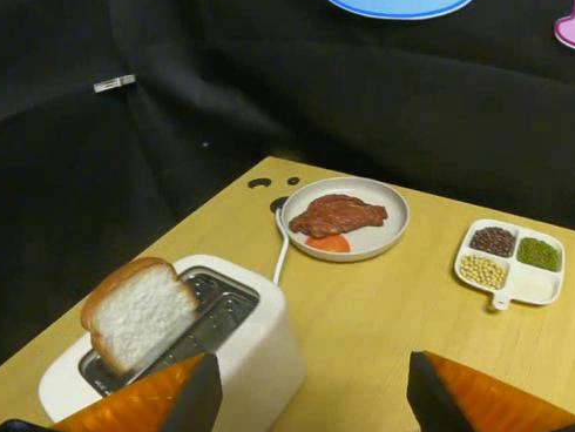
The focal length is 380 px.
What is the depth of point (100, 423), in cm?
8.1
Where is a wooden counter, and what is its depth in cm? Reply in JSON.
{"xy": [378, 326], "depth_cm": 45.3}
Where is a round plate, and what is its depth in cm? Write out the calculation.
Pixel: (372, 237)
Edges: (276, 219), (410, 219)
Size in pixels = 410 − 276 = 134 px
Real size ≈ 21.6 cm
Depth = focal length × real size / size in pixels = 380 × 21.6 / 134 = 61.3 cm
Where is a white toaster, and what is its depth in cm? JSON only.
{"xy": [262, 356], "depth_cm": 27.0}
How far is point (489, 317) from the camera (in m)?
0.44
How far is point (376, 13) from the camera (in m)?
0.54
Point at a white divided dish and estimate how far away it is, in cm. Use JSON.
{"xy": [508, 260], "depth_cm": 49.8}
